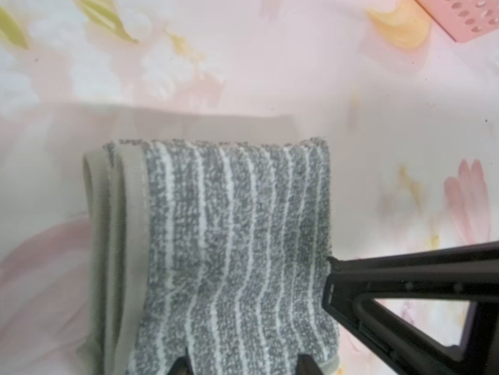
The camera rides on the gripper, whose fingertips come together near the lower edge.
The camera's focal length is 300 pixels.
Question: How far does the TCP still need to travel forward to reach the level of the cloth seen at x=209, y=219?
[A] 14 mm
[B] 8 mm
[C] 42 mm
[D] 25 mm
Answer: [C] 42 mm

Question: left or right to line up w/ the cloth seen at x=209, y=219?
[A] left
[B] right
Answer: [A] left

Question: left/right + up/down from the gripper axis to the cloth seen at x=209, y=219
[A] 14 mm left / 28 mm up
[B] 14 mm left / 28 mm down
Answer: [A] 14 mm left / 28 mm up

